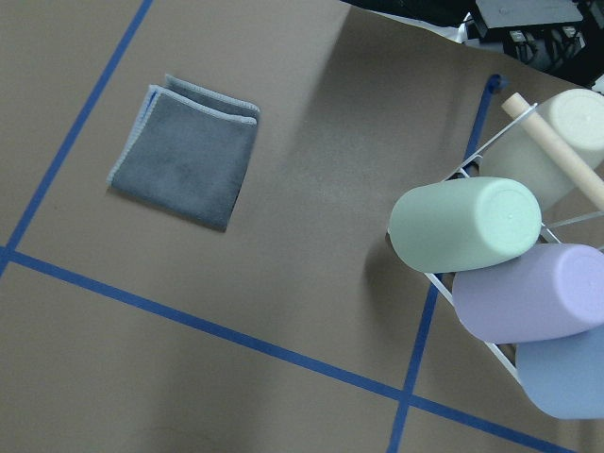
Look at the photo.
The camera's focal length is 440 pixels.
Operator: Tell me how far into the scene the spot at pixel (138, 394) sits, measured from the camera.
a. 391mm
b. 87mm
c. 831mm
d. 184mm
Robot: a
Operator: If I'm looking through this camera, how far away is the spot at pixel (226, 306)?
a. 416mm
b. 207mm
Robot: a
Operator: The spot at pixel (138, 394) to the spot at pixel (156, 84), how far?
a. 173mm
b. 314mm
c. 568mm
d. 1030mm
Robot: b
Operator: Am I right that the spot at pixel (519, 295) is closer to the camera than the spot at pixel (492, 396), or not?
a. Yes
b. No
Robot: a
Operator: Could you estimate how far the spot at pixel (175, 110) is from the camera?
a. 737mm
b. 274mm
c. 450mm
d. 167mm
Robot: c
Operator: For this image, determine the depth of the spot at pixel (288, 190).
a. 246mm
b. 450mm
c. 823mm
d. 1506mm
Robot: b
